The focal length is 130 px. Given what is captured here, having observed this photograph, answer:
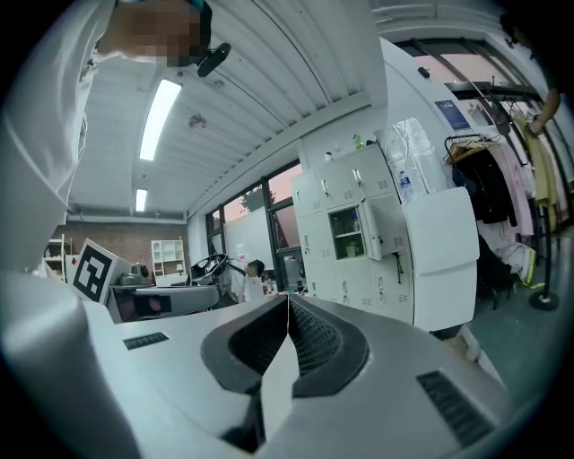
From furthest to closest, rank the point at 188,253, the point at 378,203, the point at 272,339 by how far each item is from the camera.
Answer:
the point at 188,253, the point at 378,203, the point at 272,339

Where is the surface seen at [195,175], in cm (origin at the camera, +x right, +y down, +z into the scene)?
(-198.3, -117.7, 249.8)

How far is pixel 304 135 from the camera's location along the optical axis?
1829 millimetres

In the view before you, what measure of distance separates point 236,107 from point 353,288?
2423 millimetres

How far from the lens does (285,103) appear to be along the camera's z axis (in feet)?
4.66

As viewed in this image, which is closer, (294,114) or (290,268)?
(294,114)

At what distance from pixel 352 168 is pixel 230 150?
2088 mm

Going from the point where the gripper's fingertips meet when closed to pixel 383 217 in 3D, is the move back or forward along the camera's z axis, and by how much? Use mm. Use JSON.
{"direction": "forward", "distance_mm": 792}

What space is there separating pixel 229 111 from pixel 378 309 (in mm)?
2725

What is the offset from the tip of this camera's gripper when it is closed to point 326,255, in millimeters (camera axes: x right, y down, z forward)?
(355, 181, 1061)

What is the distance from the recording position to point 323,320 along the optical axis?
0.07 metres

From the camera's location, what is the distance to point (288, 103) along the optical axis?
4.684ft

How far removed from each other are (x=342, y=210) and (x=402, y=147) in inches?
29.09

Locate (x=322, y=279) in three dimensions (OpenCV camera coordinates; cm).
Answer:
(31.6, 45.3, 117.7)

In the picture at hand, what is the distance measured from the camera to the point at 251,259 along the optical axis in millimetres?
2076

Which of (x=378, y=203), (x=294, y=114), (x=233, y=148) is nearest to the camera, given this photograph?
(x=378, y=203)

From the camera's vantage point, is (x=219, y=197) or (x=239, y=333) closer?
(x=239, y=333)

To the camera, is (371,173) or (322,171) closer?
(371,173)

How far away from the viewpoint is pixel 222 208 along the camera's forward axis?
11.495 feet

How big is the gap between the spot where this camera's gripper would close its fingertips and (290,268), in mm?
2305

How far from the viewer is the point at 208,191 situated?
3.15m

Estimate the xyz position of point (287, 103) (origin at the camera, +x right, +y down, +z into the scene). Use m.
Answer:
(-0.003, -1.683, 1.426)

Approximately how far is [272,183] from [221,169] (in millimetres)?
1156

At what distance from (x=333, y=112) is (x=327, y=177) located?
1.22m

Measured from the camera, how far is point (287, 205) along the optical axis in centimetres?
231.8

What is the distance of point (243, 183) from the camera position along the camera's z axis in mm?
2777

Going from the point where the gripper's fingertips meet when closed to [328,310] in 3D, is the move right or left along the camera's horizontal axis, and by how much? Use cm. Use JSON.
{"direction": "right", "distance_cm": 3.3}
